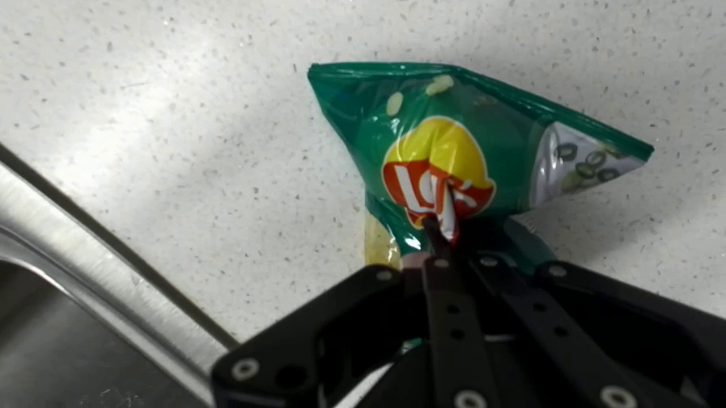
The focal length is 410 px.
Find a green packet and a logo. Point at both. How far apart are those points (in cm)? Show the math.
Green packet: pixel (469, 149), depth ≈ 13.8 cm
Logo: pixel (437, 182), depth ≈ 14.2 cm
Difference across the image ≈ 1.5 cm
Depth difference = 14.2 − 13.8 = 0.4 cm
Total distance = √(difference across the image² + depth difference²) = √(1.5² + 0.4²) = 1.6 cm
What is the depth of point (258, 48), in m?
0.194
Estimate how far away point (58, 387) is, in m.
0.402
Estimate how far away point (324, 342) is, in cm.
9.7
